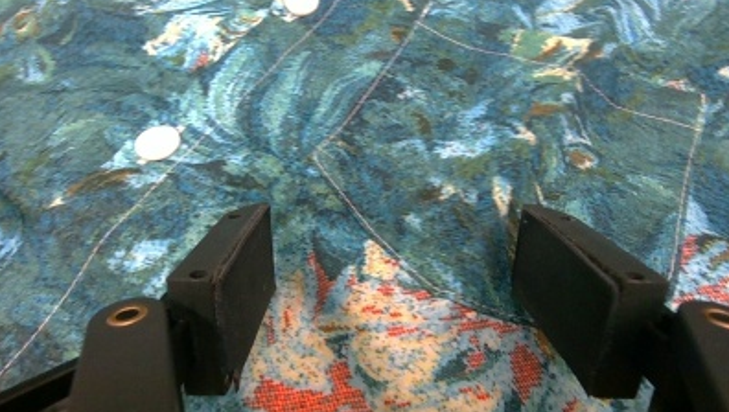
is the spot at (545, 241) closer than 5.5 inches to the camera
yep
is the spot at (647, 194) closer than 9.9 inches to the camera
yep
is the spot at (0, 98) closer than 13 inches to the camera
yep
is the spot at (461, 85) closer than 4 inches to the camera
nope
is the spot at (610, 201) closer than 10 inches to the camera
yep
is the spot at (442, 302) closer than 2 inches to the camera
nope
